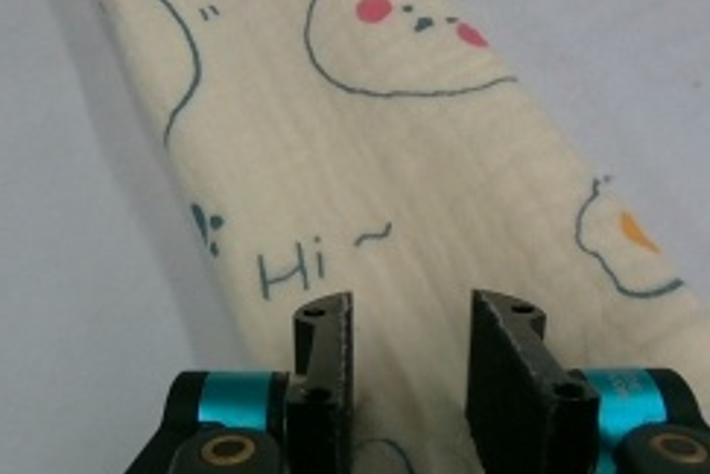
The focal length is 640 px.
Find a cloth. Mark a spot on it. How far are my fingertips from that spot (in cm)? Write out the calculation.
Where the fingertips would meet: pixel (397, 361), depth: about 11.2 cm
Cloth: pixel (387, 182), depth: about 12.4 cm
Ahead = object depth - fingertip depth = 12.4 - 11.2 = 1.2 cm
Right of the fingertips: about -0.1 cm
Down from the fingertips: about -3.4 cm
Distance = sqrt(ahead^2 + right^2 + down^2) = sqrt(1.2^2 + (-0.1)^2 + (-3.4)^2) = 3.6 cm
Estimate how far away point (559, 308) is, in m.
0.106
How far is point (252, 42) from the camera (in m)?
0.155
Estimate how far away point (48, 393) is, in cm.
12.9
